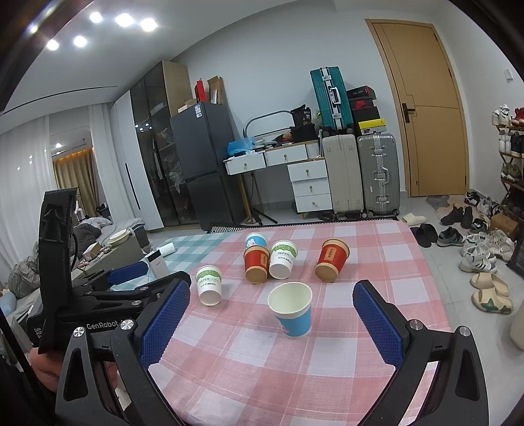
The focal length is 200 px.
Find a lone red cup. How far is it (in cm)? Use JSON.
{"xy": [331, 260], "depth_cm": 42.4}
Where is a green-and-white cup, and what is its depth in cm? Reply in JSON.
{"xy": [209, 283], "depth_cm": 44.1}
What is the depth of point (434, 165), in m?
1.653
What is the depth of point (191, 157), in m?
2.010
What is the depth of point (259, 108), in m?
2.045
